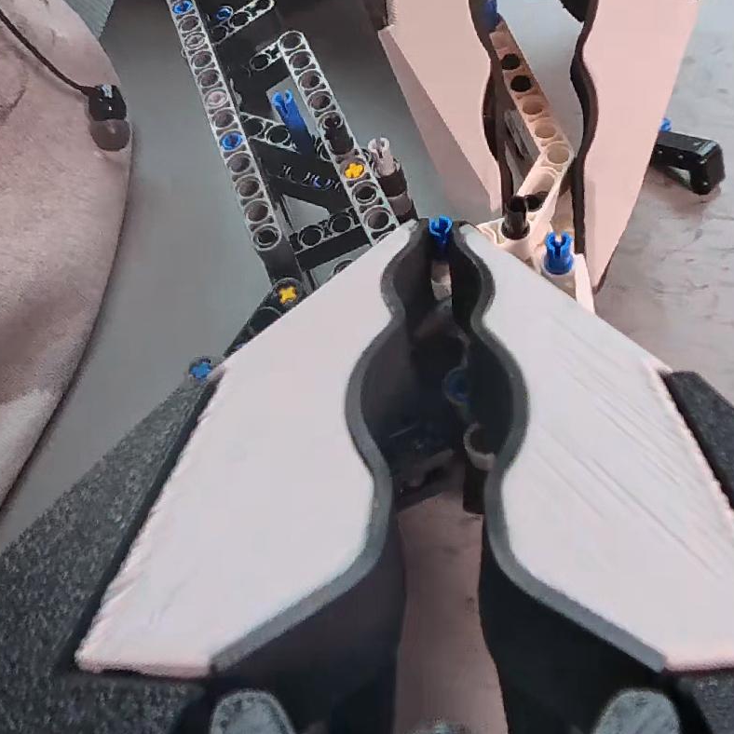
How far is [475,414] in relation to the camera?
0.110m

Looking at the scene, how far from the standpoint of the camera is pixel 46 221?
0.241 metres

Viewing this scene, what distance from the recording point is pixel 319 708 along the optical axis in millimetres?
78

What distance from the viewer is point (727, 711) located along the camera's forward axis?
60 mm

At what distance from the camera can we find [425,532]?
0.617 ft

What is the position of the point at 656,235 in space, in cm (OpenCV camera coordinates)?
(9.0, -4.1, 21.8)

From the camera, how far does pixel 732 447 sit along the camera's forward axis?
8.2 cm

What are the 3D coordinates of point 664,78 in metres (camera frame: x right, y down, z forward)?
(0.064, -0.061, 0.148)

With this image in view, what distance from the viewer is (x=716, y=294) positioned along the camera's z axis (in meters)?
0.203

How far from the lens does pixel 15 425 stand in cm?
22.3

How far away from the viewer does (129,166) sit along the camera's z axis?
283 mm
